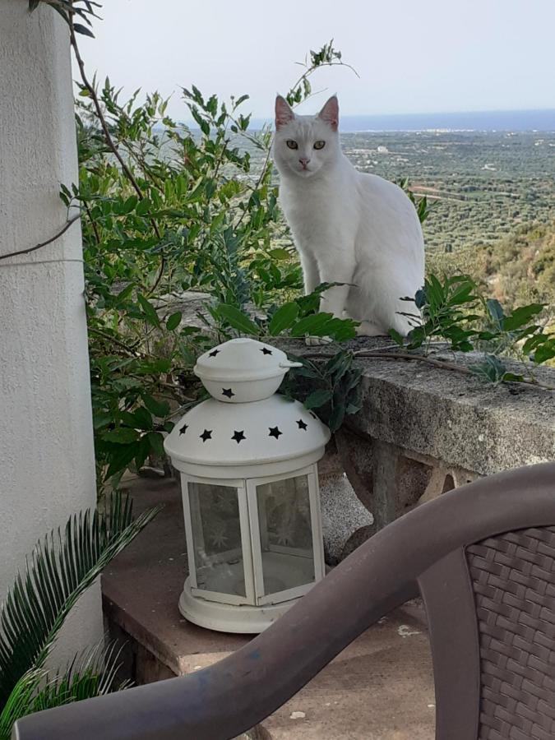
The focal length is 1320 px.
I'm trying to figure out if the white cat or the lantern dome lid near (245,433) is closer to the camera. Which? -> Closer: the lantern dome lid
Between the lantern dome lid near (245,433) and the white cat near (347,224), what's the distance? (Unit: metres) -> Approximately 0.48 meters.
Hey, how wide's the white lantern? (Unit: metres) -> 0.18 meters, roughly.
Not the length, the width: how wide is the white cat? (Unit: metres) -> About 0.19 meters across.
How wide should I open the fingers to get around the lantern glass panel near (285,534)? (Unit: metres) -> I'd say 0.07 meters.
Next: overall length of the lantern dome lid near (245,433). (Unit: metres) -> around 0.21 meters
How far away does the leaf near (521,316) sit from the point where this was shot? (Unit: metres) -> Maybe 1.73 meters.
how long the lantern glass panel near (285,534) in real life
(Unit: metres) -> I'd say 0.15 meters.
